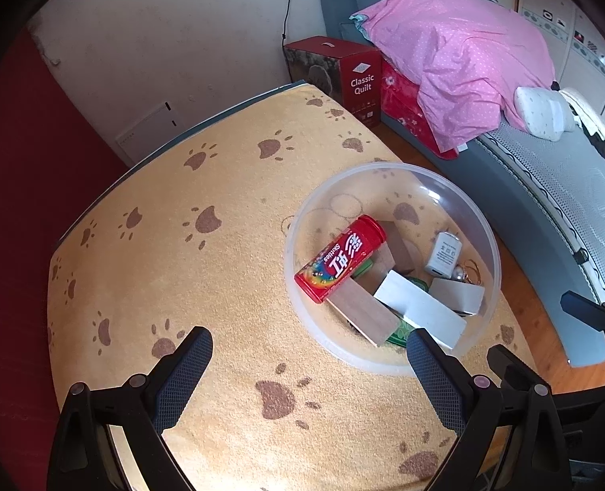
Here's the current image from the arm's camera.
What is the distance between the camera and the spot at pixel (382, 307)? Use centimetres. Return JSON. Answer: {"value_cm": 19.7}
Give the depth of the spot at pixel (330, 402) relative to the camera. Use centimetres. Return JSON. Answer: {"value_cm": 19.9}
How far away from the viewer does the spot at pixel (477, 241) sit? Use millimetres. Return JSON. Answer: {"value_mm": 232}
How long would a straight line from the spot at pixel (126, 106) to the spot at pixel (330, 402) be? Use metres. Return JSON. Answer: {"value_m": 1.642}
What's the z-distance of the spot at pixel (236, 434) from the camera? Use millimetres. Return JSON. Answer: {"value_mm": 194}
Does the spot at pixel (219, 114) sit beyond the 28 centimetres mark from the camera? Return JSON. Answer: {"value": true}
